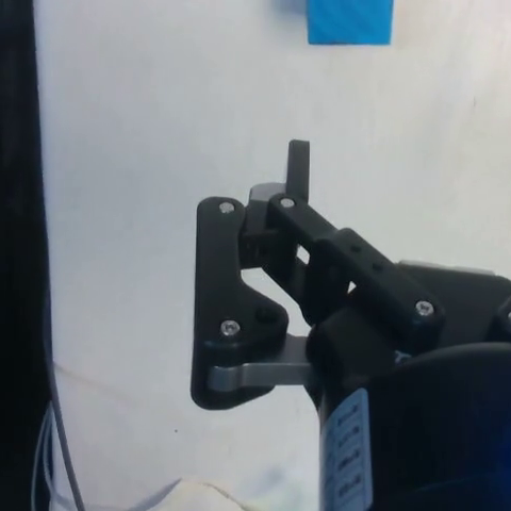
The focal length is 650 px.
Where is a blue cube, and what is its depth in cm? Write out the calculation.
Pixel: (351, 20)
Endpoints: (308, 22), (392, 22)
Size in the image = 392 - 308 = 84 px
Physical size ~ 4.8 cm
Depth = focal length * physical size / size in the image = 650 * 4.8 / 84 = 37.1 cm
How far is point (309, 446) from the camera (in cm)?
71.9
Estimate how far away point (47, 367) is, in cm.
61.4
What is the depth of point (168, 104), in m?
0.455
